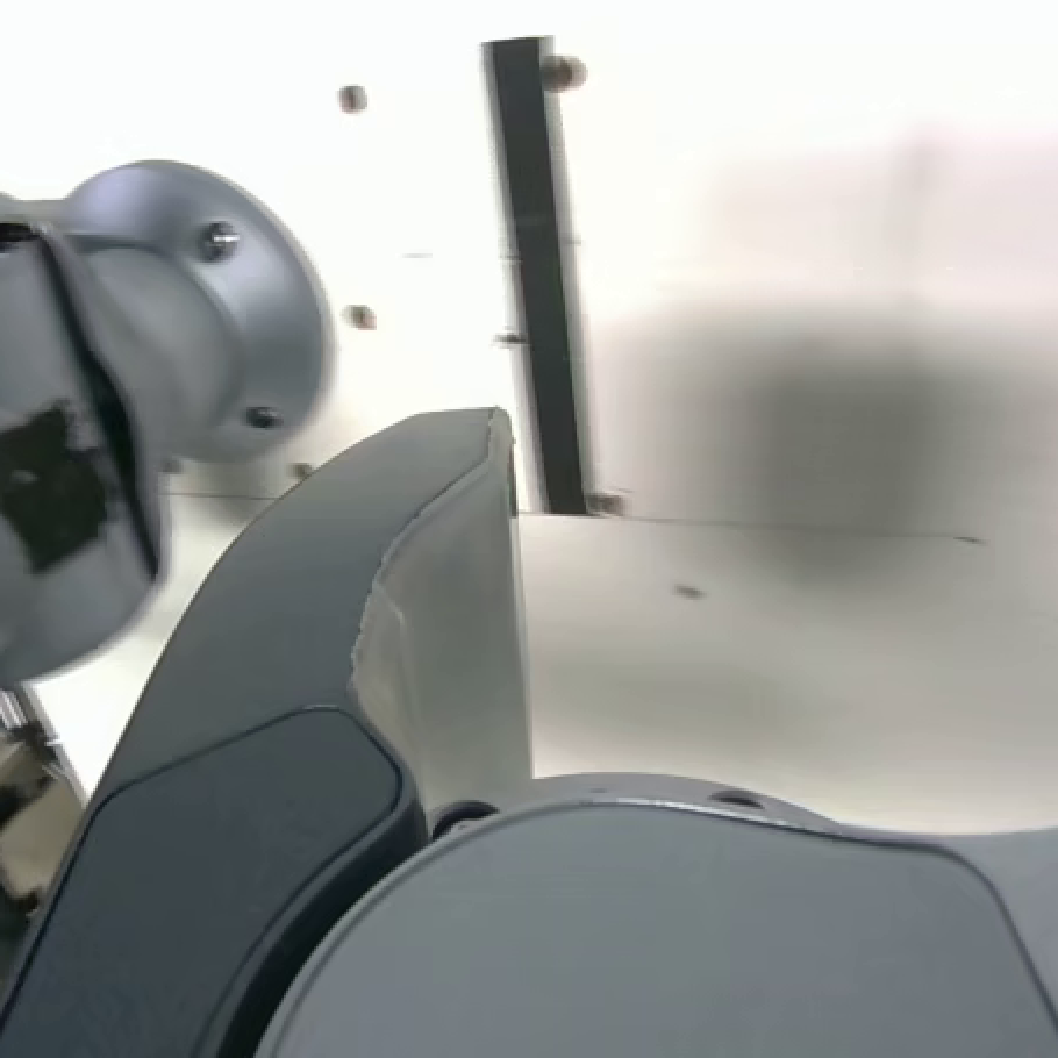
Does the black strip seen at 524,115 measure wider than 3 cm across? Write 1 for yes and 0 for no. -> 0
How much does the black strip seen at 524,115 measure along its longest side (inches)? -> I'd say 5.8 in.
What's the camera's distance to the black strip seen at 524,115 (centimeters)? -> Maybe 25.2 cm.
